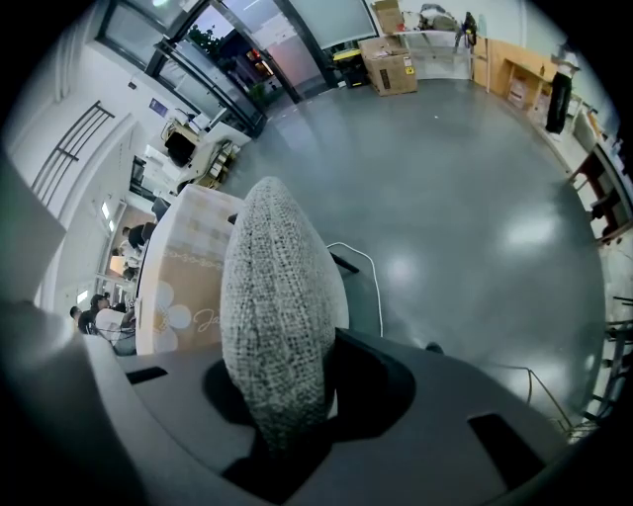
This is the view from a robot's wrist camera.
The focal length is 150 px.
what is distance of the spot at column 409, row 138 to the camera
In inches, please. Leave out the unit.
35.3
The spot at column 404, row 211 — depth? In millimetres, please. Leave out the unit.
793
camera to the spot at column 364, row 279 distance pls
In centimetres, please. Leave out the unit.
78.6
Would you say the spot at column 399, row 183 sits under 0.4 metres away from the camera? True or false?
false
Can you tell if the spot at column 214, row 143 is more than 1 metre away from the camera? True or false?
true
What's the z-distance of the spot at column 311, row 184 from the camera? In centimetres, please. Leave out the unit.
121.0
